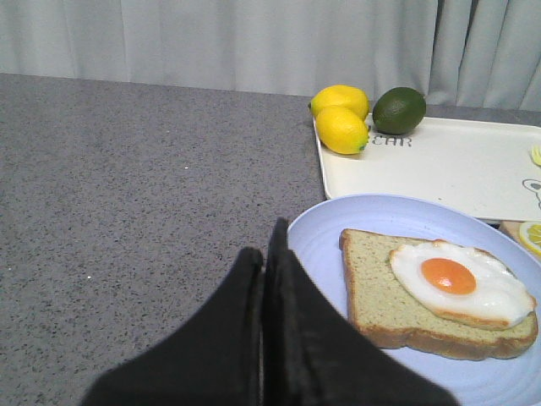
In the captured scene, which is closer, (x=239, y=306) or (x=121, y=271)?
(x=239, y=306)

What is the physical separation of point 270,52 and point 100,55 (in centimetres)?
28.3

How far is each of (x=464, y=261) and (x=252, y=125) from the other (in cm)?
36.4

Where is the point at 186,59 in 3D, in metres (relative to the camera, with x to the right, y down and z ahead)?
(-0.143, -0.209, 0.699)

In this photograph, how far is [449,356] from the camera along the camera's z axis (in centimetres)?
29.6

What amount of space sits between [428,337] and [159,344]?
269mm

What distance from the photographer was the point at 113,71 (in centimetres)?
70.8

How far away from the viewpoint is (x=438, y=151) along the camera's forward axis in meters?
0.58

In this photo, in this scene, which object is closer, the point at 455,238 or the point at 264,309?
the point at 264,309

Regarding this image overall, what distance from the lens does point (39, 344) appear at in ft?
0.94

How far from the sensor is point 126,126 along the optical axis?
0.58 metres

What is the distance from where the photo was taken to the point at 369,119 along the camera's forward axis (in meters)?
0.66

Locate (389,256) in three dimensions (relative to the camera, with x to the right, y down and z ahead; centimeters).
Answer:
(9.9, 6.1, 35.0)

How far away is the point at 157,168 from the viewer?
49.2 cm

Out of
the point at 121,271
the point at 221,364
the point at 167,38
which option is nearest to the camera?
the point at 221,364

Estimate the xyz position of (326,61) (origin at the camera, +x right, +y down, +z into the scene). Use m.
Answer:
(0.095, -0.211, 0.713)

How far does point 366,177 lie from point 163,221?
9.85 inches

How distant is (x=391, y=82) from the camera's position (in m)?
0.74

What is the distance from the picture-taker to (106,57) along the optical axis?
0.69 meters

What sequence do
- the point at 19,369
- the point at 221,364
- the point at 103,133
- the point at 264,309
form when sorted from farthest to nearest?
the point at 103,133, the point at 19,369, the point at 264,309, the point at 221,364

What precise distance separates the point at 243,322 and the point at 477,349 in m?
0.27

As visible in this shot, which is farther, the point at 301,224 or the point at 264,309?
the point at 301,224

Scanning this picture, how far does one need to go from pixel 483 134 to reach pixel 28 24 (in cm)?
73.8
